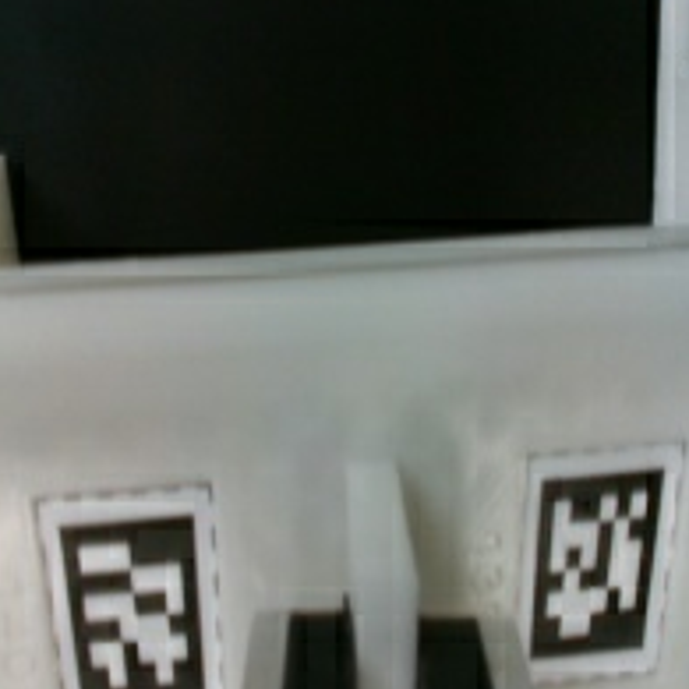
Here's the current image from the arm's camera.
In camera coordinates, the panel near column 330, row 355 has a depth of 0.107 m.
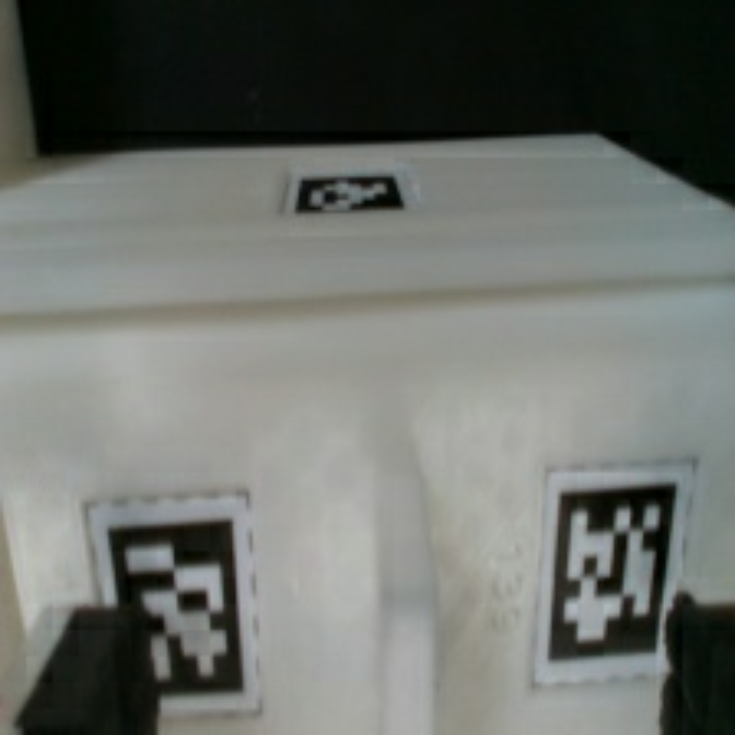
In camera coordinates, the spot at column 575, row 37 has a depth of 0.126 m.
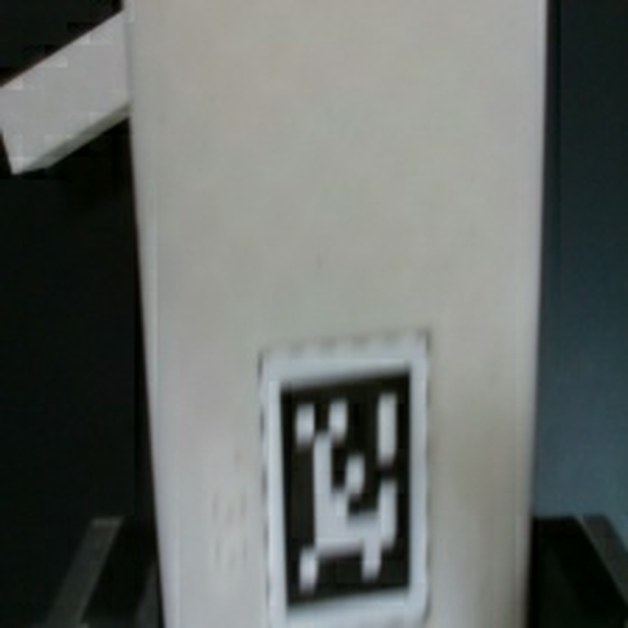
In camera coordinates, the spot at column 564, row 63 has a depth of 0.223 m.
